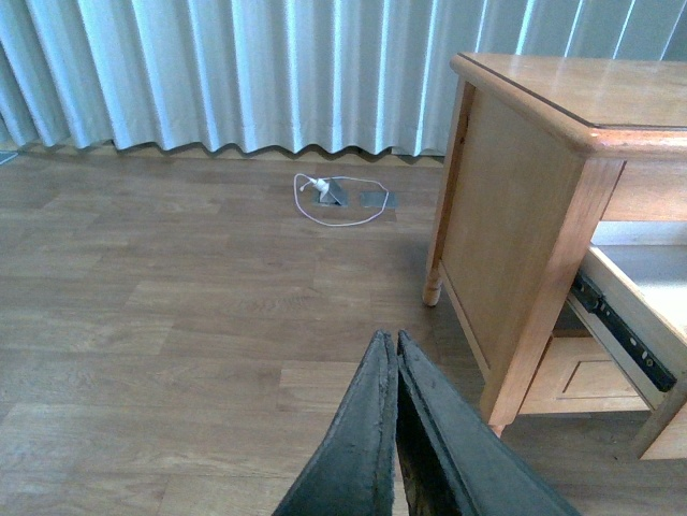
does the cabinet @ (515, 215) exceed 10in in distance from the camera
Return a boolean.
True
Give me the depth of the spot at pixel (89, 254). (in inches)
44.1in
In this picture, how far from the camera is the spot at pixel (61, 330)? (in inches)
34.6in
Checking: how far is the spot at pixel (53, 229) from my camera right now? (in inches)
48.2in
